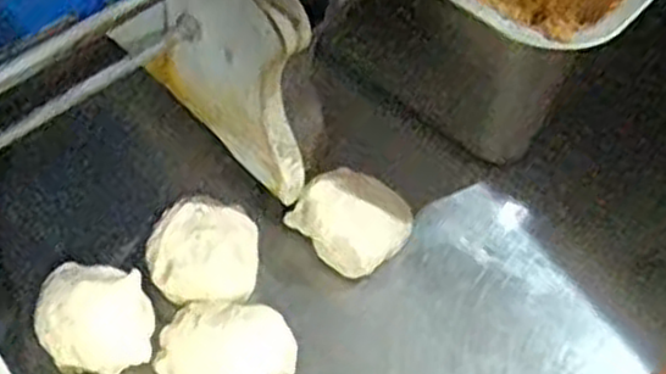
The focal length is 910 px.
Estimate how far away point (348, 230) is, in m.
0.56
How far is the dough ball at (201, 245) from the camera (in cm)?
57.7
